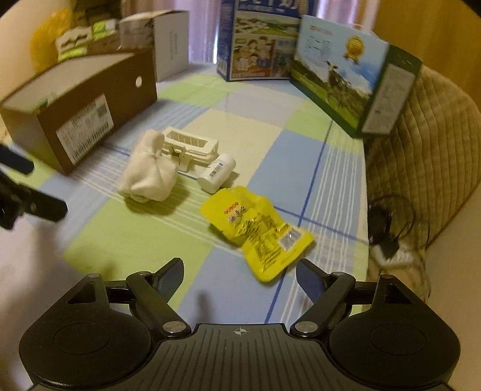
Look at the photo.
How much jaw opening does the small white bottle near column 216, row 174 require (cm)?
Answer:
2.6 cm
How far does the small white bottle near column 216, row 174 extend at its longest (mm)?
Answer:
52 mm
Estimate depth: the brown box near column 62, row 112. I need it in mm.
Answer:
213 mm
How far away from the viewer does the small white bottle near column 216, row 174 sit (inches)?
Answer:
10.1 in
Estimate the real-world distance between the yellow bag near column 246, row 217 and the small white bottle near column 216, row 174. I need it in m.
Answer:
0.065 m
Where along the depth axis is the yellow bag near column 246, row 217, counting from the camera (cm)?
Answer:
22.9 cm
